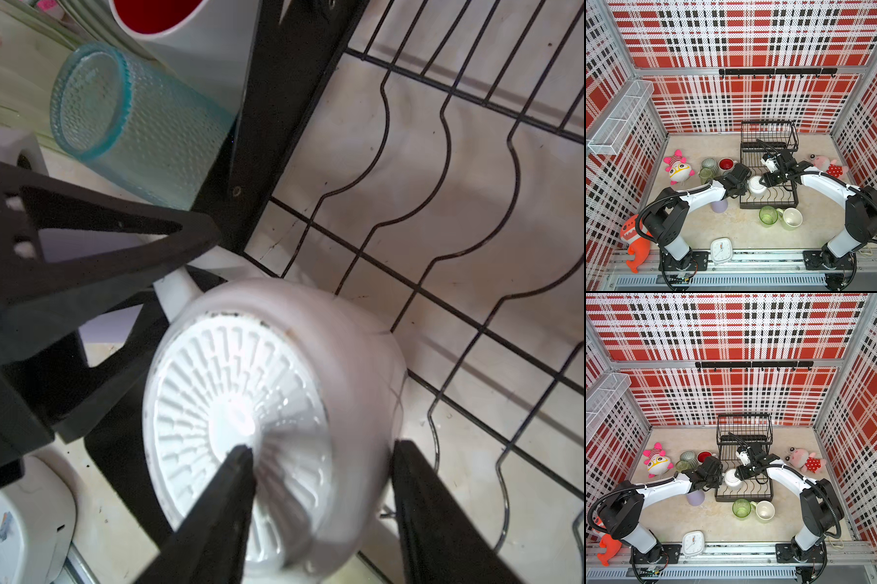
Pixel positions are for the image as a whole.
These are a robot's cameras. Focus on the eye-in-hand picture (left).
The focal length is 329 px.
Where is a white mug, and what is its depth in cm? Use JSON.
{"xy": [239, 402], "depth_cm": 9.7}
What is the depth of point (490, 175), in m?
0.16
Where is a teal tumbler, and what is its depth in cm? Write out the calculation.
Position in the image: (136, 134)
Endpoints: (103, 176), (164, 71)
Apparent span = sqrt((164 - 103)**2 + (176 - 71)**2) = 121 px
True span ~ 6.0 cm
Distance from the camera = focal length * true span / apparent span = 329 * 6.0 / 121 = 16.3 cm
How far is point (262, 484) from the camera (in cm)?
9.1
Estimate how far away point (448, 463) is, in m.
0.17
